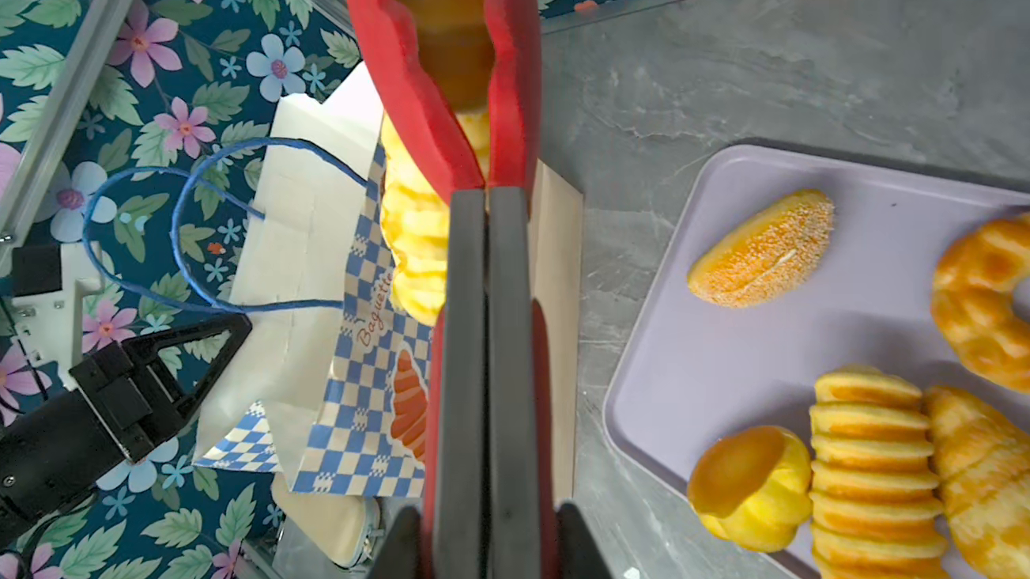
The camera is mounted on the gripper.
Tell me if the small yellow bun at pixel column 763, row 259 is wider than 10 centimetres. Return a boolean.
false
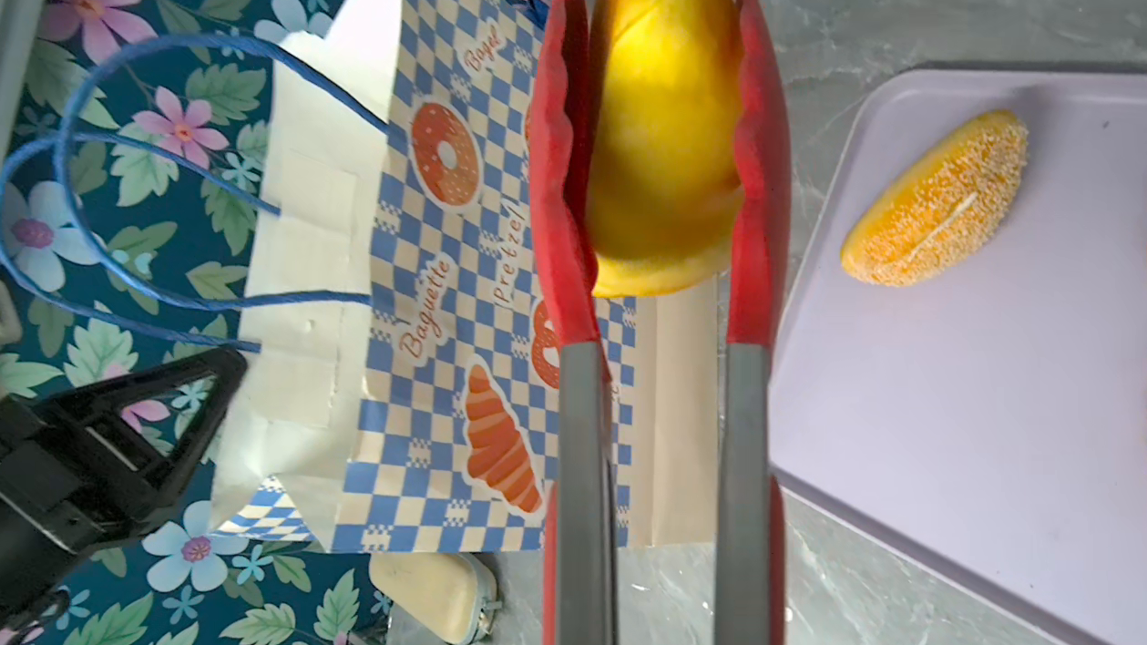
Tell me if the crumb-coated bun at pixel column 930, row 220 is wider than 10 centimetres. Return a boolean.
false
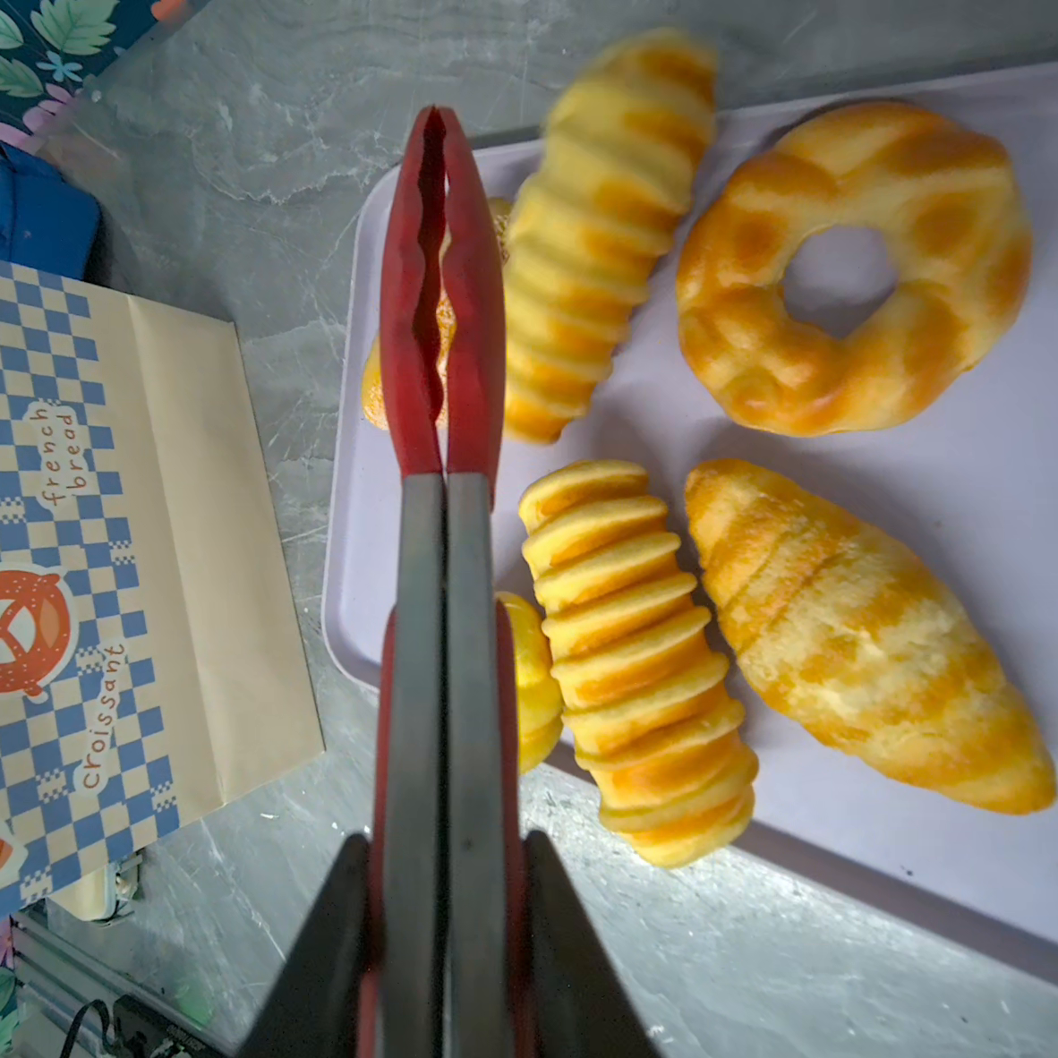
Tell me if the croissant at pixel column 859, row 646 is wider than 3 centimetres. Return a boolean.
true
